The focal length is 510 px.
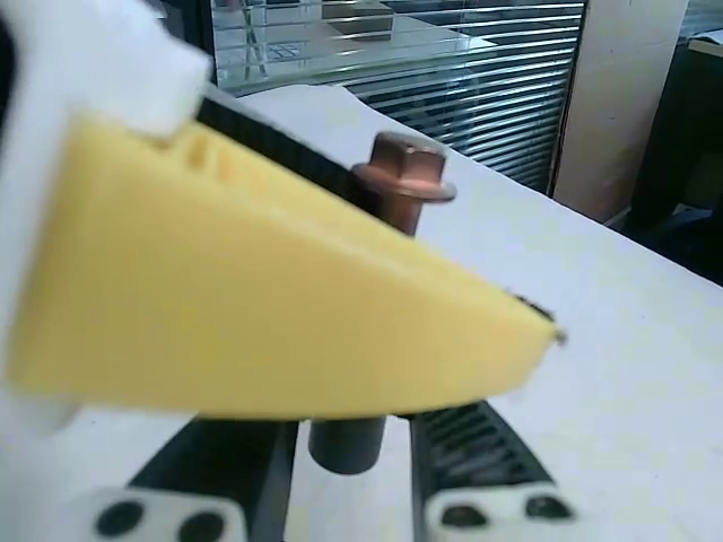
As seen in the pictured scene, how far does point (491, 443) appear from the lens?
0.291 ft

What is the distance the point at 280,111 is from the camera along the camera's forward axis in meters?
0.655

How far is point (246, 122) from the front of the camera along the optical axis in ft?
0.315

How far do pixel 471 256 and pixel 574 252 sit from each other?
3.68 inches

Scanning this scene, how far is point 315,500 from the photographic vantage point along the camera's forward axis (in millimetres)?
243

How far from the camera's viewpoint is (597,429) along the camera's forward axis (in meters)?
0.289

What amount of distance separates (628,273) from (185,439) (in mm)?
408

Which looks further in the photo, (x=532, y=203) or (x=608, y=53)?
(x=608, y=53)

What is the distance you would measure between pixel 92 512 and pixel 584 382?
0.991 feet

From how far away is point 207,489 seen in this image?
0.081 metres

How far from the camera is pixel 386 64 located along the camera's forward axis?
102.0 centimetres

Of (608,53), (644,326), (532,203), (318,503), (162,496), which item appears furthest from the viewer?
(608,53)

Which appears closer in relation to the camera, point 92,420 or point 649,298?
point 92,420

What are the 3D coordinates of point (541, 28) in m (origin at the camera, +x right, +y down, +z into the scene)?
(0.391, -0.558, 1.175)

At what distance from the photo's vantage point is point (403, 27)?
1.026 metres

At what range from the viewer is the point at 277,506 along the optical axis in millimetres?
90

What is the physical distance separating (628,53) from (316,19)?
82.2 cm

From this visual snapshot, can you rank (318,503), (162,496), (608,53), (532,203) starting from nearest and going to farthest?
(162,496), (318,503), (532,203), (608,53)

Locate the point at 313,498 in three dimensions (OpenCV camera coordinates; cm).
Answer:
(-2.8, 10.9, 24.4)

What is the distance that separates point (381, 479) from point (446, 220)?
261mm

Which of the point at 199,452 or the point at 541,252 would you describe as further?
the point at 541,252

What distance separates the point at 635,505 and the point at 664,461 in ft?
0.123

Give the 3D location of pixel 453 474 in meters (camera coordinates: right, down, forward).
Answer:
(0.013, 0.032, 0.081)
